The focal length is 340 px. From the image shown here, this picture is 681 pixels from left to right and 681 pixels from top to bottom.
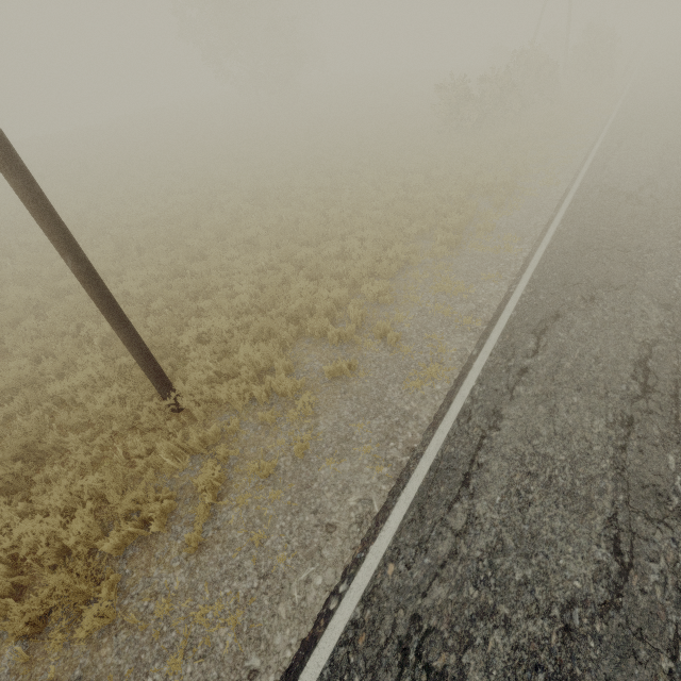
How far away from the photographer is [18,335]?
8.79m

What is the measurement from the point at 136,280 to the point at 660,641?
1224 cm

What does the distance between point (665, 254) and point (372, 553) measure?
32.6 feet

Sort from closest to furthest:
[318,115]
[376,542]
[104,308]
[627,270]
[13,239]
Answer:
[376,542] < [104,308] < [627,270] < [13,239] < [318,115]

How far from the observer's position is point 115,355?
25.2 ft

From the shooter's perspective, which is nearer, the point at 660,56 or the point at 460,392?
the point at 460,392

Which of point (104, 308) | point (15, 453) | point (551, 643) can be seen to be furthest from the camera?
point (15, 453)

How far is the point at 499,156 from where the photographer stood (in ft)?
51.5

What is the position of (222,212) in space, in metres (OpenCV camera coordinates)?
(-4.92, -5.37, 14.26)

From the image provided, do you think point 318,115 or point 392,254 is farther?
point 318,115

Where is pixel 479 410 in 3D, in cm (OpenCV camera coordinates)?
(236, 118, 578)

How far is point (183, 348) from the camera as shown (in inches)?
324

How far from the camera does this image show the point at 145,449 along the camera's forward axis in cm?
606

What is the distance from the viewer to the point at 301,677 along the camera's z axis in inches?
142

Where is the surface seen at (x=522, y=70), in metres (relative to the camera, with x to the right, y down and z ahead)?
(11.23, -16.60, 20.95)

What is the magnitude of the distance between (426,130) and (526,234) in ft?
46.8

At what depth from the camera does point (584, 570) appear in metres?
3.95

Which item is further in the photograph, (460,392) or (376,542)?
(460,392)

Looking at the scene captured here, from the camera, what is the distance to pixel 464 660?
3.53 meters

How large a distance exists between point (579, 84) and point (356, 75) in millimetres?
33121

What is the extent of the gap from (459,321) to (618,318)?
3.10 metres

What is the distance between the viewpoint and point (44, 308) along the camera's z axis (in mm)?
10008
